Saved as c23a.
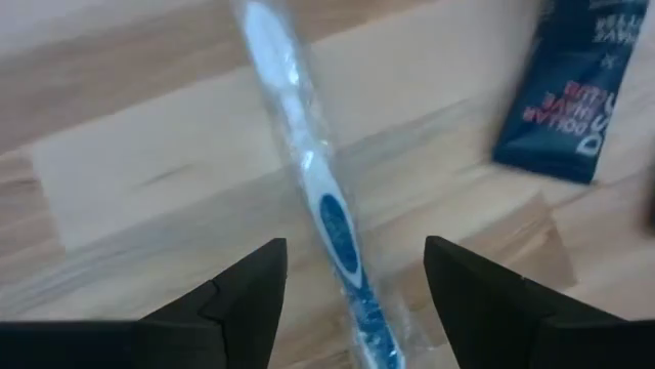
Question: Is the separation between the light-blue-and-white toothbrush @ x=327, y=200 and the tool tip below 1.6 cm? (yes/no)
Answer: No.

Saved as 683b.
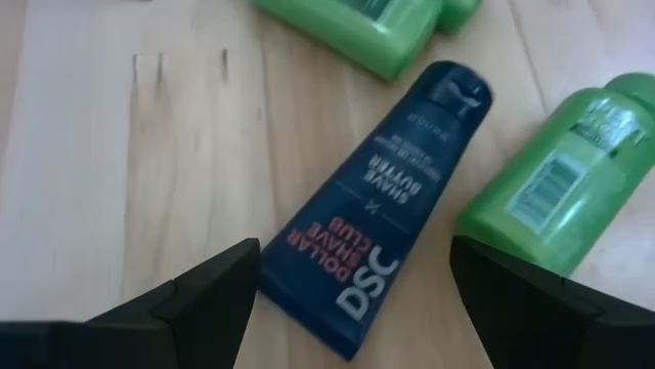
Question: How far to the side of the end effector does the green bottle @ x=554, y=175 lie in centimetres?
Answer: About 6.7 cm right, I think.

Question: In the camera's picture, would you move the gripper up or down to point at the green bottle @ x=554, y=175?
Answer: It has to go up to point at the green bottle @ x=554, y=175.

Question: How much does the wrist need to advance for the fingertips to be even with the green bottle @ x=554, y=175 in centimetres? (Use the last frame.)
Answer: 1.1 cm more.

